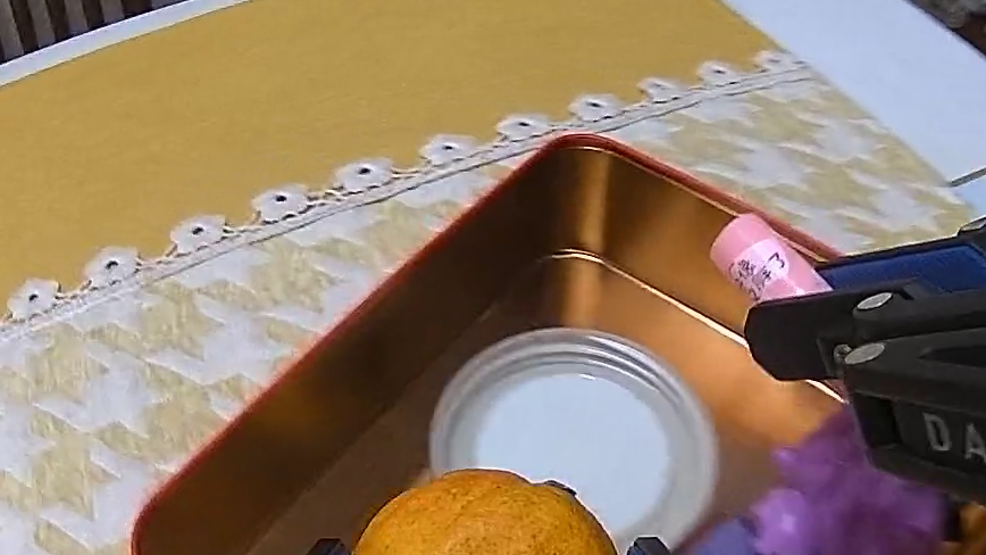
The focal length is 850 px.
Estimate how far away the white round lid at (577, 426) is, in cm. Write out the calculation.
Actual size ≈ 7.6 cm
Endpoints: (453, 377), (717, 482)
Apparent size = √((717 - 453)² + (482 - 377)²) = 284 px
Distance from the camera = focal length × actual size / apparent size = 850 × 7.6 / 284 = 22.7 cm
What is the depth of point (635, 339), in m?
0.273
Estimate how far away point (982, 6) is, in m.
1.756
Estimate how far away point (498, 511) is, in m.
0.139
